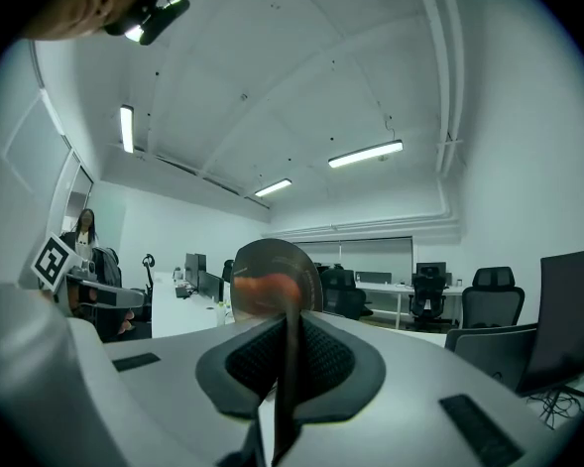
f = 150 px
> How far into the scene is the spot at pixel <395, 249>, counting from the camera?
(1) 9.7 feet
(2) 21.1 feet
(1) 9.7 feet
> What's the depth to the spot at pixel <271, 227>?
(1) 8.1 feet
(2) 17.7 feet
(2) 17.7 feet
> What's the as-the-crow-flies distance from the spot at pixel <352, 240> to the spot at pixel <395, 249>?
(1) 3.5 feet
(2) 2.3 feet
(1) 3.5 feet
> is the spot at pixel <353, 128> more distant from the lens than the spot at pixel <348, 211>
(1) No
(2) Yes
(1) No
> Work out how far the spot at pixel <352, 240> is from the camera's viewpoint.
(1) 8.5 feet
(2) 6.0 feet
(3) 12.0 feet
(3) 12.0 feet
